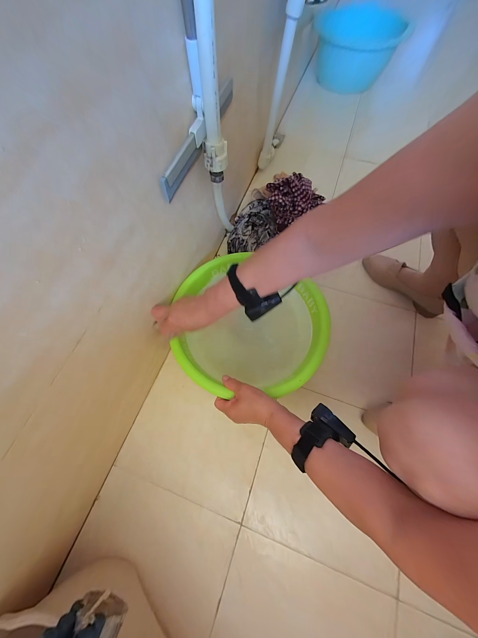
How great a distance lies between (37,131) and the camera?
0.183 metres

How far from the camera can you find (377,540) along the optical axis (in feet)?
0.729

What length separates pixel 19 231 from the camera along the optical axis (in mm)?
193

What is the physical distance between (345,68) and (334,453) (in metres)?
1.460

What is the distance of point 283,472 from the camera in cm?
47.0

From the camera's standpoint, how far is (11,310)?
0.208 metres

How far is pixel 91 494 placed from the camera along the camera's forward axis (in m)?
0.444

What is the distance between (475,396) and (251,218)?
0.634 m

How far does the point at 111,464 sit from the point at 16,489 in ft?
0.492

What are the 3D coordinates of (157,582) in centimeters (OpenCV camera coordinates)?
(-15.3, 49.4, 40.3)

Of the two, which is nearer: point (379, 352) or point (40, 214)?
point (40, 214)

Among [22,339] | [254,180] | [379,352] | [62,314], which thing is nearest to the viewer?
[22,339]

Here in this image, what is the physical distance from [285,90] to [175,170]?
1086mm

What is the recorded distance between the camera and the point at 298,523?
436mm

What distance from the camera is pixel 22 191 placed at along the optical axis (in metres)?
0.185

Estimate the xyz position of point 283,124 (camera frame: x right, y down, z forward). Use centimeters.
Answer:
(23.6, -103.5, 114.7)

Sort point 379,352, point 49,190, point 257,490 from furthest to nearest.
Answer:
point 379,352 → point 257,490 → point 49,190

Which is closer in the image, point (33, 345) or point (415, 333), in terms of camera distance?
point (33, 345)

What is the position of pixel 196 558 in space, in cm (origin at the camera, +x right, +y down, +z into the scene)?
(-8.3, 46.5, 41.9)

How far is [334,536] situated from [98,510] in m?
0.481

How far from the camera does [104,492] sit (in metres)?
0.457

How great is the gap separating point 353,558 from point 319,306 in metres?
0.494

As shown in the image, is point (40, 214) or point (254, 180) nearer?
point (40, 214)
